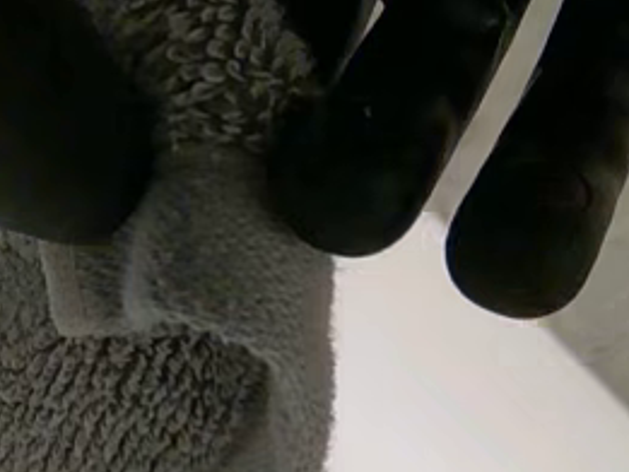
How far away does the spot at pixel x=519, y=437 sit from the point where this was shot? Answer in centimetres. Answer in JSON. Answer: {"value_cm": 60.6}
Where along the depth axis is the spot at pixel x=381, y=369, counting from the camera? Answer in centimetres. Answer in JSON. Answer: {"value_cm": 56.9}
What is the depth value of the spot at pixel x=483, y=367? Answer in centimetres. Answer in JSON. Answer: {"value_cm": 64.5}
Which is nearer in depth, the spot at pixel x=362, y=319 or the spot at pixel x=567, y=335? Answer in JSON. Answer: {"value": "spot at pixel x=362, y=319"}
distance camera the spot at pixel x=598, y=381
Answer in centimetres. Answer in JSON. Answer: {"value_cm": 73.1}
Is the spot at pixel x=618, y=388 at less than 200 centimetres from the camera? Answer in JSON. Answer: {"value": true}
Please estimate how far the spot at pixel x=567, y=335 lies from the spot at pixel x=618, y=388. Answer in centimetres. Answer in JSON. Answer: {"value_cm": 5.4}
